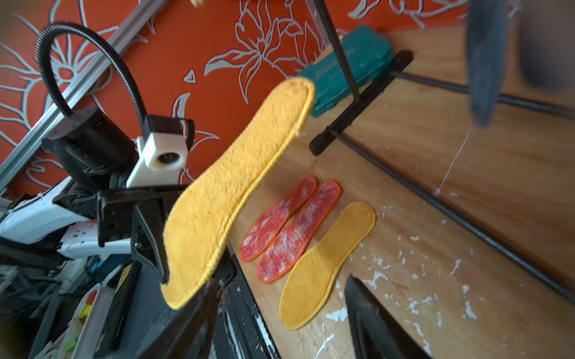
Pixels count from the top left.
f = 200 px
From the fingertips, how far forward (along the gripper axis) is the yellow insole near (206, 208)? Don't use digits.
eighty millimetres
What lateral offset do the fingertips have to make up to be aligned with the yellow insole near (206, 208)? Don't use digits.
left by sixty-six millimetres
